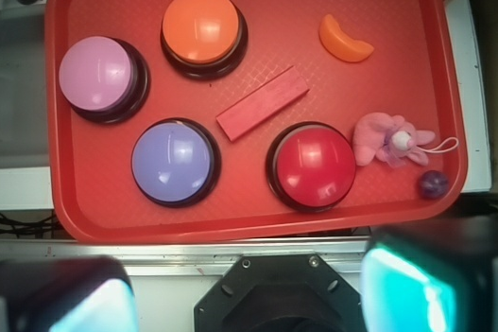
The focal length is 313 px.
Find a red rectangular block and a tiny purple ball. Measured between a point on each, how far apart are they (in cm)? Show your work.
Red rectangular block: pixel (263, 102), depth ≈ 29.6 cm
Tiny purple ball: pixel (432, 184), depth ≈ 29.3 cm
Offset in the image plane ≈ 18.1 cm
Depth offset = 29.6 - 29.3 = 0.3 cm
Total distance = √(offset in the image plane² + depth offset²) = √(18.1² + 0.3²) = 18.1 cm
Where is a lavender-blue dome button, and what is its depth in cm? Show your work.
Location: (175, 160)
Opposite edges: (173, 120), (173, 206)
Size in pixels = 206 - 120 = 86 px
Physical size ≈ 7.7 cm
Depth = focal length × physical size / size in pixels = 313 × 7.7 / 86 = 28.0 cm
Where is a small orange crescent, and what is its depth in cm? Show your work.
Location: (343, 39)
Opposite edges: (319, 25), (364, 59)
Size in pixels = √((364 - 319)² + (59 - 25)²) = 56 px
Physical size ≈ 5.7 cm
Depth = focal length × physical size / size in pixels = 313 × 5.7 / 56 = 31.9 cm
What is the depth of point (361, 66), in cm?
31.8
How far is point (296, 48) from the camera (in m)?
0.32
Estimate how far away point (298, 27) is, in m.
0.32
